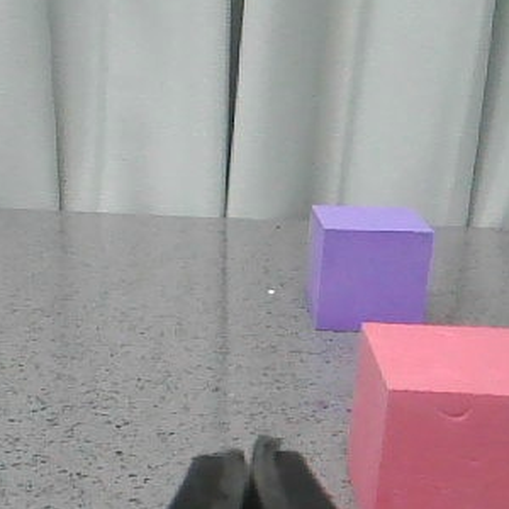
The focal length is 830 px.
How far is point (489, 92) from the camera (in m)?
0.706
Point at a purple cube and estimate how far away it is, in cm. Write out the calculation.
Pixel: (370, 251)
Edge pixels: (312, 267), (429, 271)
Size in the image = √((429 - 312)² + (271 - 267)²) = 117 px
True size ≈ 6.5 cm
Depth = focal length × true size / size in the image = 830 × 6.5 / 117 = 46.1 cm
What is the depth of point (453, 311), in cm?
51.8
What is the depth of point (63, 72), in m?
0.684
